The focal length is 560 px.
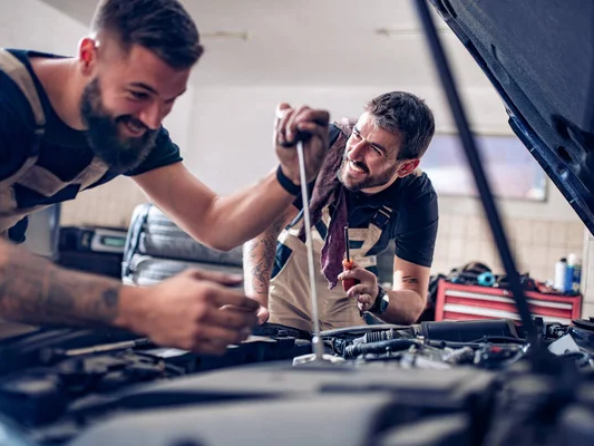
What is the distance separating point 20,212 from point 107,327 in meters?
0.54

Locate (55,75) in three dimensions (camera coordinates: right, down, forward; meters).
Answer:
(-0.49, -0.30, 1.12)

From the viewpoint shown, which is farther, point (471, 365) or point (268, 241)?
point (268, 241)

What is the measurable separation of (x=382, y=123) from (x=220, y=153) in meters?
4.80

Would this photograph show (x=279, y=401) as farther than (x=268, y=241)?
No

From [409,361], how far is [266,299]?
2.86 ft

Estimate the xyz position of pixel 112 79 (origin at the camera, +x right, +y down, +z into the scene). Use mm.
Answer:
(-348, -270, 1048)

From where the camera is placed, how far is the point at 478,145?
70cm

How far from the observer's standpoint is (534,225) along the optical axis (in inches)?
192

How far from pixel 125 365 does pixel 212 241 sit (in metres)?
0.53

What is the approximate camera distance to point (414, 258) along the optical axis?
6.16 ft

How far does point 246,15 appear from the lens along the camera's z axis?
4.09m

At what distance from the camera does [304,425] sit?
1.59ft

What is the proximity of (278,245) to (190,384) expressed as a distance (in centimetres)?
137

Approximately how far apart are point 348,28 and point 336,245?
2.80 meters

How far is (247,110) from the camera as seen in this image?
6.27 m

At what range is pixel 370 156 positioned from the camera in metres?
1.66

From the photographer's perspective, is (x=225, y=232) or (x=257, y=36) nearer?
(x=225, y=232)

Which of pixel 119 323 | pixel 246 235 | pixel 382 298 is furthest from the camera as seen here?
pixel 382 298

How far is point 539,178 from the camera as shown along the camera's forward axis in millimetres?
4897

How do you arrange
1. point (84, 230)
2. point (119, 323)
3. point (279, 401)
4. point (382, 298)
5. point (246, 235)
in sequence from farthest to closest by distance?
point (84, 230) > point (382, 298) > point (246, 235) > point (119, 323) > point (279, 401)

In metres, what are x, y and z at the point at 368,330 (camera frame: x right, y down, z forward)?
(0.17, 0.26, 1.32)

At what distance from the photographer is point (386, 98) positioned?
67.1 inches
